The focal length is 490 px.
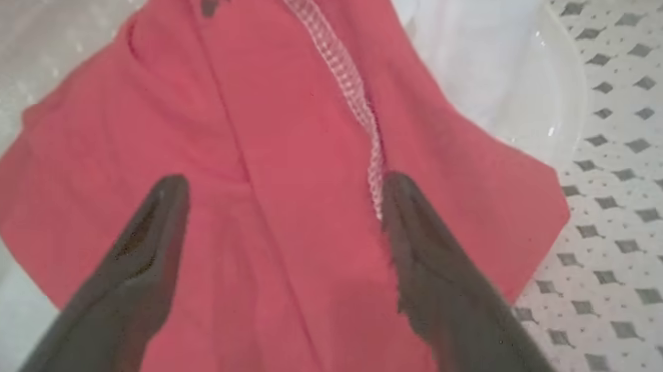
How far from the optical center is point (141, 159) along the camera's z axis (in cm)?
15.5

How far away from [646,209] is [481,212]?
0.178 feet

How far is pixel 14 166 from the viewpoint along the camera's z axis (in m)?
0.16

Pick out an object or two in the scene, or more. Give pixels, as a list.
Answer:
- red clothing [263, 114]
- white stitched hem [313, 35]

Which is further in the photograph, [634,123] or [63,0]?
[634,123]

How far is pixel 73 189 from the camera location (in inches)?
6.14

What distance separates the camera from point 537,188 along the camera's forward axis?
17.6 cm

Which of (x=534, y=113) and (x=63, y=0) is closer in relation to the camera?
(x=63, y=0)

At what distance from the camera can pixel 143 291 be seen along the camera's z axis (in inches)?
3.20

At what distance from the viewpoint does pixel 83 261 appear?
0.16 meters

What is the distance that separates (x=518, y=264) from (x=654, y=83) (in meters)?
0.07

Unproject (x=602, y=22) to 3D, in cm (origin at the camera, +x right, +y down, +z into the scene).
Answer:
(9.0, -5.5, 16.3)

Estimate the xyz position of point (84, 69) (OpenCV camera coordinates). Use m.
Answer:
(-0.082, -0.038, 0.155)

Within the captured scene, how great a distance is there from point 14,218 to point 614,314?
0.635 feet

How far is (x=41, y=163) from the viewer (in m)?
0.15

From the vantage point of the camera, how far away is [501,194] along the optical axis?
0.548ft

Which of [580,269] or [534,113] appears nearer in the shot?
[580,269]

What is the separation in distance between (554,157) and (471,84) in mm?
47
